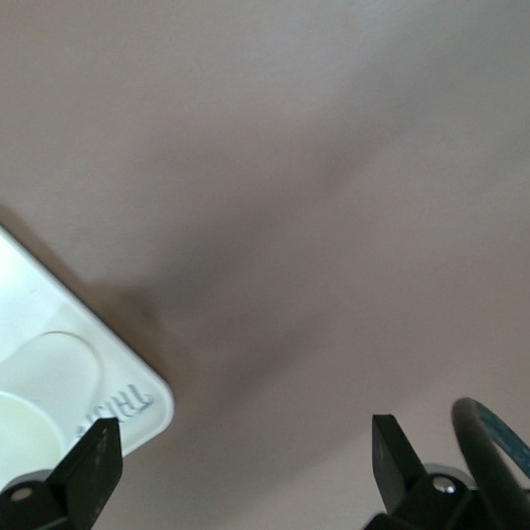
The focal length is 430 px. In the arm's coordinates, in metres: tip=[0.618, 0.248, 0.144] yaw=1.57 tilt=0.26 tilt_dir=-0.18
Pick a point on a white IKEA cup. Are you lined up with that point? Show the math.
White IKEA cup: at (0, 444)
Where the gripper would land: (265, 275)
Gap right in the picture ≈ -0.165 m
Gap up in the picture ≈ -0.084 m
Picture right, in the arm's axes = (cos(yaw), sin(yaw)) = (cos(1.57), sin(1.57)) = (0.001, 1.000)
Picture up, in the arm's axes = (-sin(yaw), cos(yaw)) = (-1.000, 0.001)
Move = gap right * picture right + gap up * picture up = -0.165 * (0.001, 1.000) + (-0.084) * (-1.000, 0.001) = (0.084, -0.165) m
New position = tip + move = (0.618, 0.248) + (0.084, -0.165) = (0.702, 0.083) m
Length of the move = sqrt(0.084^2 + (-0.165)^2) = 0.185 m
Lined up (within 0.02 m)? 0.185 >= 0.02, so no
